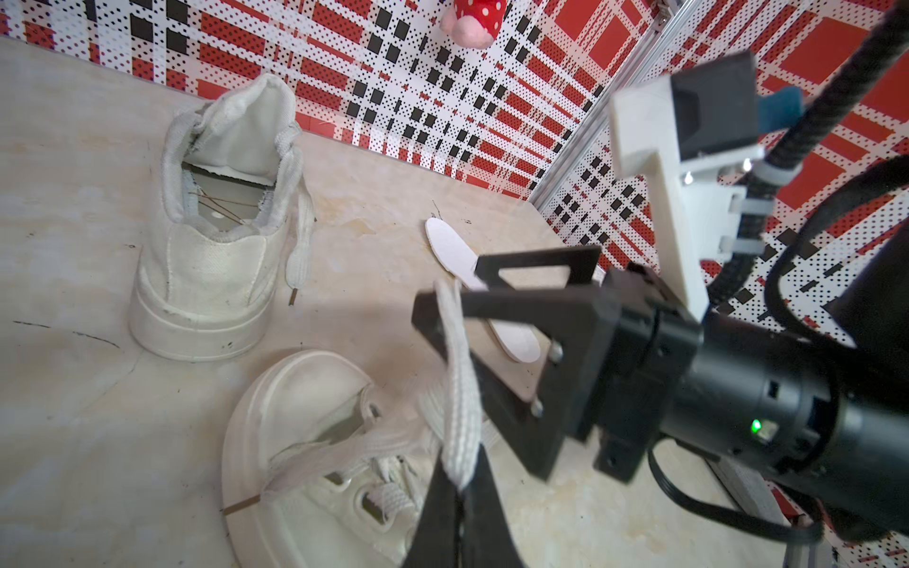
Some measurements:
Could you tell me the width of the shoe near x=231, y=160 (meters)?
0.117 meters

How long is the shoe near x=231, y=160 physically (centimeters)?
19.4 centimeters

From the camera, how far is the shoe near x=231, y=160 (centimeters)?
27.9 centimeters

